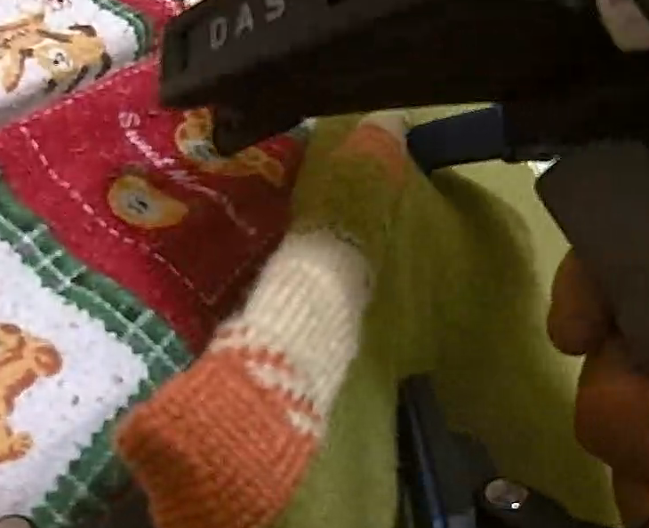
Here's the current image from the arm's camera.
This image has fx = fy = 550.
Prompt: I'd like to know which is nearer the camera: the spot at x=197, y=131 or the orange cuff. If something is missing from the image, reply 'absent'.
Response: the orange cuff

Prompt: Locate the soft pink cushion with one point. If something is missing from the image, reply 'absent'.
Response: absent

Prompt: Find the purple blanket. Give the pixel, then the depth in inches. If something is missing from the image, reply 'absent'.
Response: absent

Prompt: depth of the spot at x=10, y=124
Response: 4.9 in

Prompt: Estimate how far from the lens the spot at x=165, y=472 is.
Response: 2.6 in

